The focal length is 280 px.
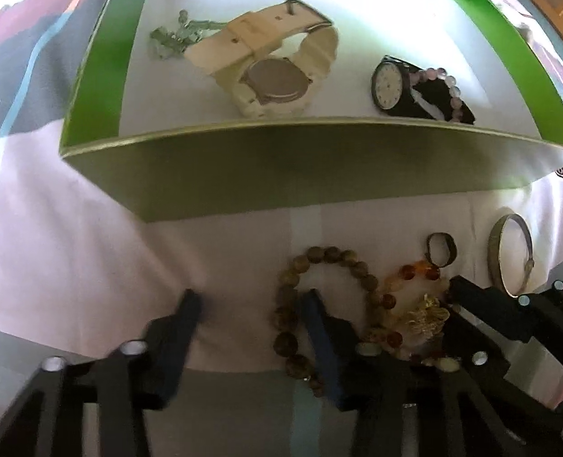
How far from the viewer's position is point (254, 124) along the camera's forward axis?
58 mm

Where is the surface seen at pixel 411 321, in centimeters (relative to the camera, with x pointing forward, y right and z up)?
(12.3, 6.6, -4.6)

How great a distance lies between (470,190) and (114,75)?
0.648 ft

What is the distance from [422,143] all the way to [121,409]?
0.364 feet

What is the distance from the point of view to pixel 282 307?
0.392ft

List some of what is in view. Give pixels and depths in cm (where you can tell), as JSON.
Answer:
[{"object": "brown bead bracelet", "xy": [334, 254]}, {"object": "green box", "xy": [295, 169], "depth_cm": 8.6}, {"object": "cream watch", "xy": [272, 65], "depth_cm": 12.7}, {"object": "dark watch", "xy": [388, 83], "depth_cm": 13.5}]

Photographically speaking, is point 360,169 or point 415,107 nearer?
point 360,169

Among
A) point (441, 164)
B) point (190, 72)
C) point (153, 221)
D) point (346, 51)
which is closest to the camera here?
point (441, 164)

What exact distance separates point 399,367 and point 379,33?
8.75 inches

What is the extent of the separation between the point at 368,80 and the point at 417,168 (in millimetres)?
92

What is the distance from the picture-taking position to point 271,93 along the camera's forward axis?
12.4 centimetres

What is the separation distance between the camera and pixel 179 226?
12.0cm

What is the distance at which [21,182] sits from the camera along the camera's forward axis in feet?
0.361

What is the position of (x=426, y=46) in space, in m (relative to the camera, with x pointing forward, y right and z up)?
(0.178, 0.130, 0.154)

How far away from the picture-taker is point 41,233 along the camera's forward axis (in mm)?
108

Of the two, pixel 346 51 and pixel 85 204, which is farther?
pixel 346 51

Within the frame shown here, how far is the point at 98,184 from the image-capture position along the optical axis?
0.070 metres

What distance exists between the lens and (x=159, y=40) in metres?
0.129
